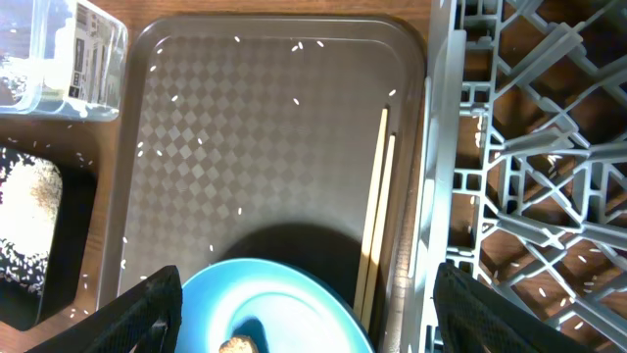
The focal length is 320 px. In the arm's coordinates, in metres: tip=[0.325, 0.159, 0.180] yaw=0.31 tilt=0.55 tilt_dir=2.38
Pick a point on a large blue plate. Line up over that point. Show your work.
Large blue plate: at (251, 298)
Spot straight below the gripper: (372, 226)
Offset right in the image ≈ -0.111 m
Offset up in the image ≈ -0.072 m
Image right, in the arm's axes = (cos(yaw), sin(yaw)) = (cos(0.31), sin(0.31)) = (0.952, 0.305)
Image up, in the arm's axes = (-sin(yaw), cos(yaw)) = (-0.305, 0.952)
Move = offset right × image right + offset up × image up = -0.111 × (0.952, 0.305) + (-0.072) × (-0.305, 0.952) = (-0.084, -0.102) m
New position = tip + move = (0.325, 0.159) + (-0.084, -0.102) = (0.241, 0.057) m
Length of the move = √((-0.084)² + (-0.102)²) = 0.132 m
Already lined up (within 0.02 m)? 0.132 ≥ 0.02, so no
